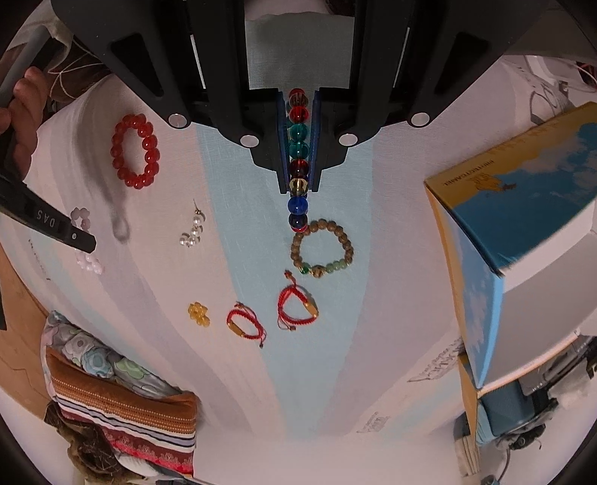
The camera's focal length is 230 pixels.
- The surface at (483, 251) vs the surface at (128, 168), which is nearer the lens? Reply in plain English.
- Closer: the surface at (483, 251)
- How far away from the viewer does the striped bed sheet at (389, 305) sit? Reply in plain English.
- Estimated at 259 millimetres.
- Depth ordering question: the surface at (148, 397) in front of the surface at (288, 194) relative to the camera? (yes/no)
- no
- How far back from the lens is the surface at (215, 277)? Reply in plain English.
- It's about 256 millimetres away.
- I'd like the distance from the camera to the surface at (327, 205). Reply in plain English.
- Depth: 195 millimetres.
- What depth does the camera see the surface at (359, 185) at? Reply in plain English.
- I'd estimate 182 millimetres.
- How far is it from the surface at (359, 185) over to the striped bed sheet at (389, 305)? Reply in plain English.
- Best guess: 158 millimetres.
